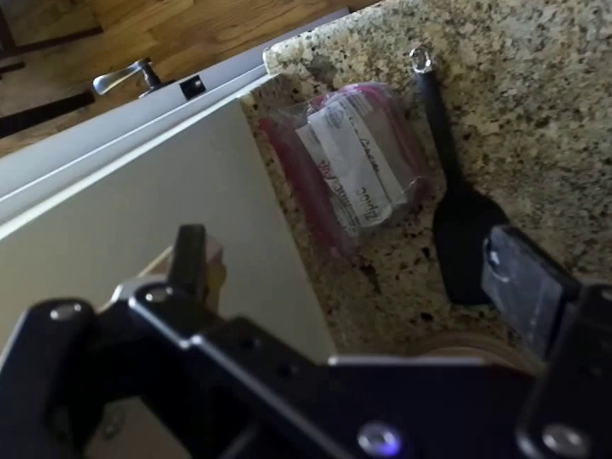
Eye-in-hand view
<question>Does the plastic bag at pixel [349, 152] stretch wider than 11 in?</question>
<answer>No</answer>
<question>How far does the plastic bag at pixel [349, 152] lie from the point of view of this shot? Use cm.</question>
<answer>It's roughly 61.0 cm from the lens.</answer>
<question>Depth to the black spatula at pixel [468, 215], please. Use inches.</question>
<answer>The camera is 25.6 in from the black spatula at pixel [468, 215].</answer>
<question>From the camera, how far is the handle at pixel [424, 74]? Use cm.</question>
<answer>60.5 cm.</answer>
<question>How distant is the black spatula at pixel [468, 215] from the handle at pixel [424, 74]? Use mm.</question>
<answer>Roughly 185 mm.</answer>
